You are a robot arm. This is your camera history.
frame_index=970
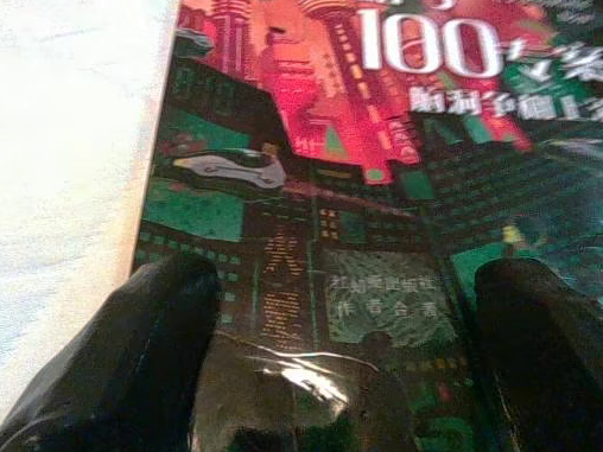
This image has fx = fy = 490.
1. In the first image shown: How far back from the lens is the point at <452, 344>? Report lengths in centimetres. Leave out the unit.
10.0
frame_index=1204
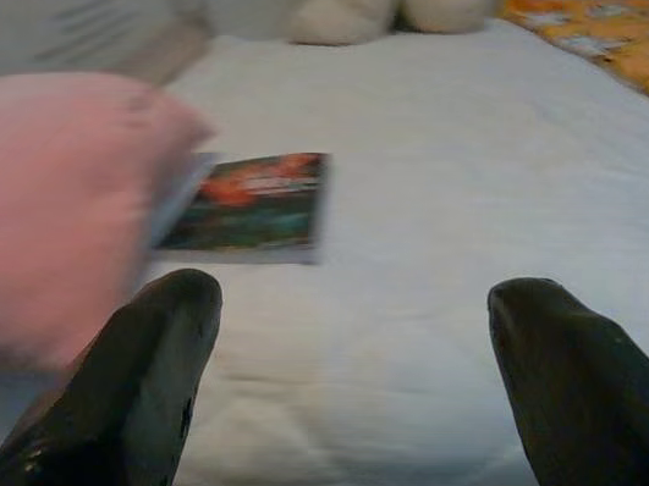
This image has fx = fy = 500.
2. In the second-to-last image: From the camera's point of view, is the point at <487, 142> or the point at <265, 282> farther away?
point at <487, 142>
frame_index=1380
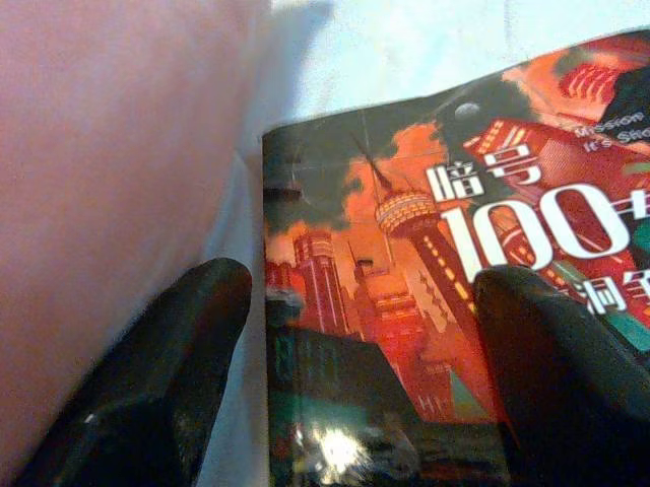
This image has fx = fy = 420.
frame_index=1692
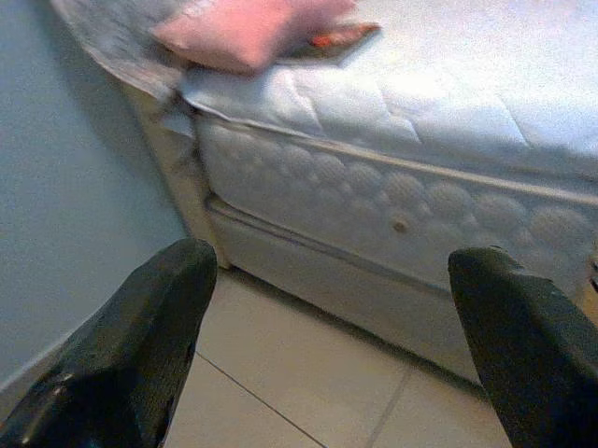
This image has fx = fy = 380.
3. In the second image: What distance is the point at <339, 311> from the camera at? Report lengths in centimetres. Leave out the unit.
37.4
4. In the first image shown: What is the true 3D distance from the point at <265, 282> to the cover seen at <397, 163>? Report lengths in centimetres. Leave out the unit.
4.6
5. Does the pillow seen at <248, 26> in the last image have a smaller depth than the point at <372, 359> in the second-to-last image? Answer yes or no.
No.
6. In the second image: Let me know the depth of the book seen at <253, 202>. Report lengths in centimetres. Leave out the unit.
49.6
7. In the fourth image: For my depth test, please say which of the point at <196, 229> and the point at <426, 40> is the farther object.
point at <196, 229>
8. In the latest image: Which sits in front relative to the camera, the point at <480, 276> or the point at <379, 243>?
point at <480, 276>
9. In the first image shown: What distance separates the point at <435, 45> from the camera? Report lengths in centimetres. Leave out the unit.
14.0
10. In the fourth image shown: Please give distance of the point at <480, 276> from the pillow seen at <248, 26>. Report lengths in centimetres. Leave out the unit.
71.6
